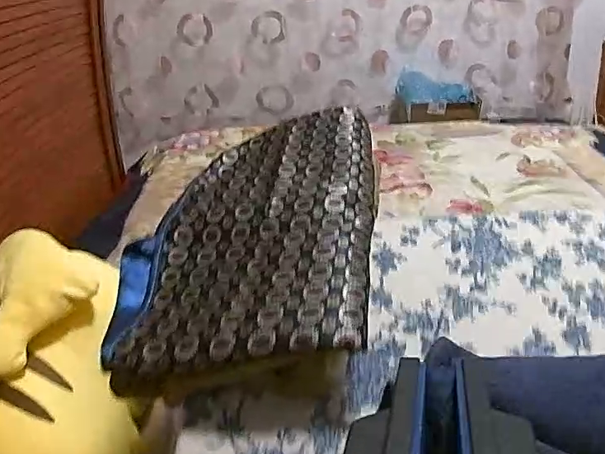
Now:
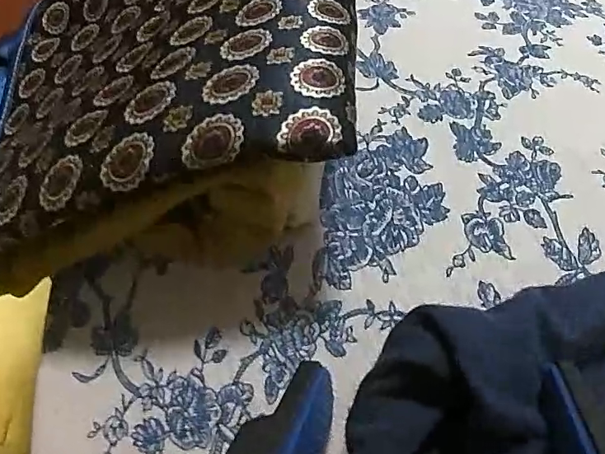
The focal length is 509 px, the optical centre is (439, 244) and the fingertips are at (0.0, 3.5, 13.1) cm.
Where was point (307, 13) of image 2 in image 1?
[344, 276]
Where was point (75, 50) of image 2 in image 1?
[200, 263]
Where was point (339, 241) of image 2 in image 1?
[355, 393]
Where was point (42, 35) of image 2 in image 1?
[173, 245]
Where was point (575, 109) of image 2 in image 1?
[496, 326]
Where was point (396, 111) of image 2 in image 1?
[390, 327]
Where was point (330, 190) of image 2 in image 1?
[351, 367]
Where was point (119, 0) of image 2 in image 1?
[227, 237]
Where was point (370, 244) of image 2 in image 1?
[371, 396]
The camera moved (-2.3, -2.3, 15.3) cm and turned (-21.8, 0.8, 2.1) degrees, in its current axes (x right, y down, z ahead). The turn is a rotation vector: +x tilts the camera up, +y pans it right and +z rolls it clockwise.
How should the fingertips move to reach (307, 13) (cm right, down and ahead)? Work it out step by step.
Match in image 1: (344, 276)
Lens distortion: too large to triangulate
Estimated depth ≈ 14.0 cm
Right of the camera ≈ -4.1 cm
Down from the camera ≈ -7.1 cm
From the fingertips = (right, down, depth) − fingertips = (-4.1, -7.1, 14.0) − (0.0, 3.5, 13.1) = (-4.1, -10.6, 0.9) cm
Between the fingers? no
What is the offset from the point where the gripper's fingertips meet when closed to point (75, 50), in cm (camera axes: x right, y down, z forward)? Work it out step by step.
Match in image 1: (200, 263)
Lens distortion: too large to triangulate
Estimated depth ≈ 16.0 cm
Right of the camera ≈ -15.2 cm
Down from the camera ≈ -8.1 cm
From the fingertips = (right, down, depth) − fingertips = (-15.2, -8.1, 16.0) − (0.0, 3.5, 13.1) = (-15.2, -11.6, 2.9) cm
Between the fingers? no
